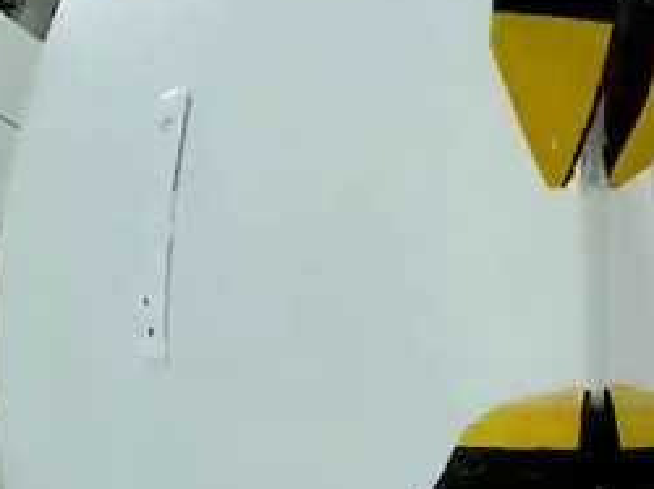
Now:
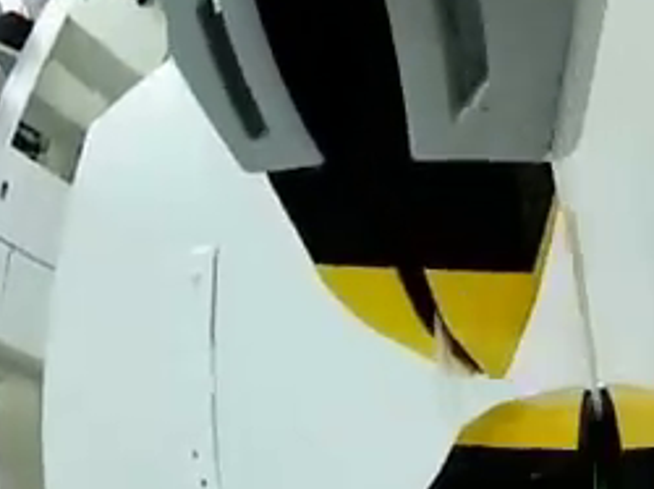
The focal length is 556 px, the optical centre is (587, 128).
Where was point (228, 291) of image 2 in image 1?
[198, 138]
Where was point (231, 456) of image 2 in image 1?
[182, 308]
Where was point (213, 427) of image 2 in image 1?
[166, 278]
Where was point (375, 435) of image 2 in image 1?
[331, 289]
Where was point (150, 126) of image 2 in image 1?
out of view
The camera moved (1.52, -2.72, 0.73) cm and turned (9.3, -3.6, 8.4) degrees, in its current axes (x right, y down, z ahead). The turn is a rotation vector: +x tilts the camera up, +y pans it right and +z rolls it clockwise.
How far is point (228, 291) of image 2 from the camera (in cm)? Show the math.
In image 1: (198, 138)
Lens distortion: too large to triangulate
Depth by eye ≈ 48.2 cm
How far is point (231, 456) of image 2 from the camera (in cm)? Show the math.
In image 1: (182, 308)
Lens distortion: too large to triangulate
Depth by eye ≈ 38.3 cm
